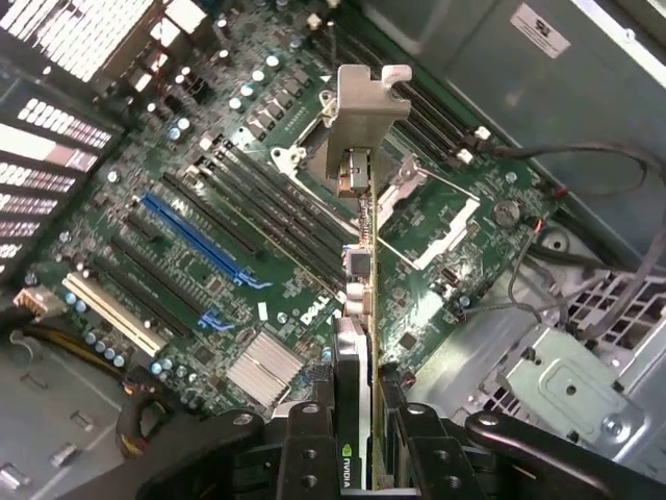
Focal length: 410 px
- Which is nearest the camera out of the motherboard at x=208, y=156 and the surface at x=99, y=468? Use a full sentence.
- For the motherboard at x=208, y=156 versus the surface at x=99, y=468, closer to the camera is the surface at x=99, y=468.
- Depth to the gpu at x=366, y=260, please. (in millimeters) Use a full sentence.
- The distance from the camera to the gpu at x=366, y=260 is 153 mm.
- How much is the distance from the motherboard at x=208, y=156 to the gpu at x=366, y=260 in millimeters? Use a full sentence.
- The Euclidean distance from the motherboard at x=208, y=156 to the gpu at x=366, y=260 measures 198 mm.
